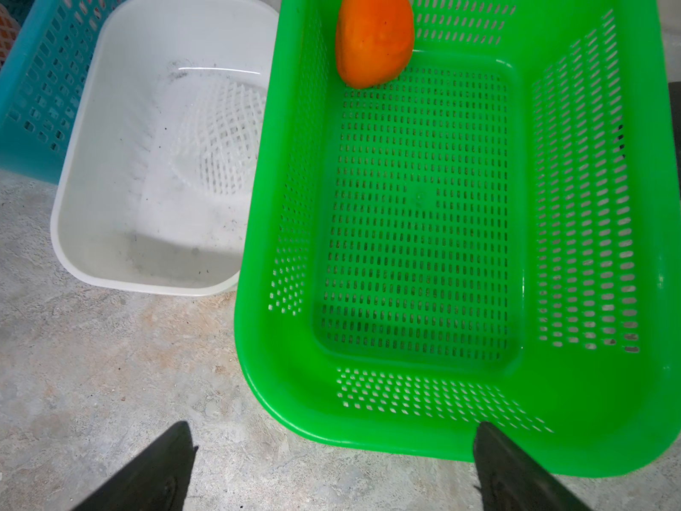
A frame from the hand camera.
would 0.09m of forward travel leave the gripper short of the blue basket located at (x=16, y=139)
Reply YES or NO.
YES
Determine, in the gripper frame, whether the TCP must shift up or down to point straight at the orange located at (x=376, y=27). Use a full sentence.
For pointing at the orange located at (x=376, y=27), the required vertical shift in the tool frame is up.
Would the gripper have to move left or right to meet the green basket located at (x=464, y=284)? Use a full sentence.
To grasp the green basket located at (x=464, y=284), the jaws have to slide right.
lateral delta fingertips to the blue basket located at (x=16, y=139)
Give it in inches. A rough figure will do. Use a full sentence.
The side-to-side move that centers the gripper on the blue basket located at (x=16, y=139) is 9in left.
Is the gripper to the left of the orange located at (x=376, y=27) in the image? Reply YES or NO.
YES
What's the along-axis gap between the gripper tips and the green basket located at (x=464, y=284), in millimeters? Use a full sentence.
The gripper's remaining advance to be level with the green basket located at (x=464, y=284) is 171mm.
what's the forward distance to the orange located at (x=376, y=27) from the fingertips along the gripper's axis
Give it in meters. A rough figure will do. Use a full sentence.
The orange located at (x=376, y=27) lies ahead of the gripper tips, along the gripper axis, by 0.24m.
